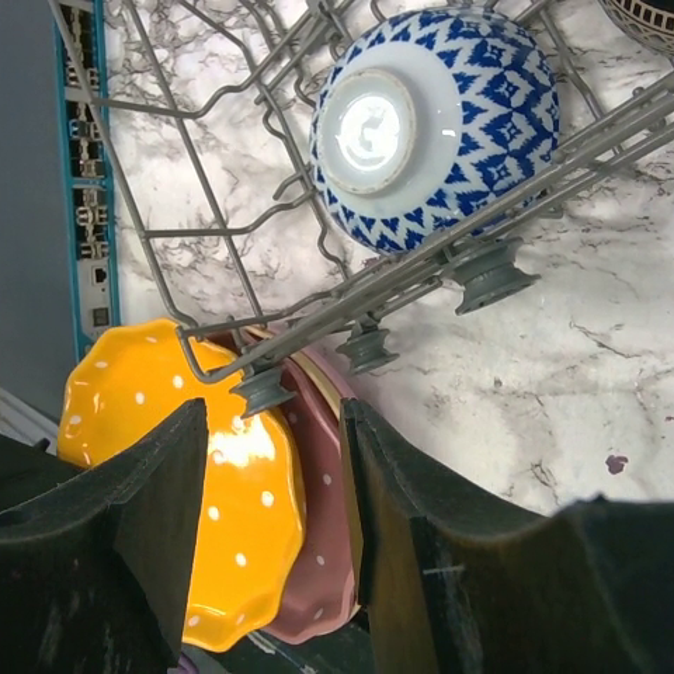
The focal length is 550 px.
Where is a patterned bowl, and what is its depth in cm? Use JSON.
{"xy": [435, 118], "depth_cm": 20.9}
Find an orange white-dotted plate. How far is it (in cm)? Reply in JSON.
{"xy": [132, 379], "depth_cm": 35.0}
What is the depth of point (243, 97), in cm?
35.0
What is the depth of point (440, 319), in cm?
28.4
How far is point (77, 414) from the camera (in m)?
0.365
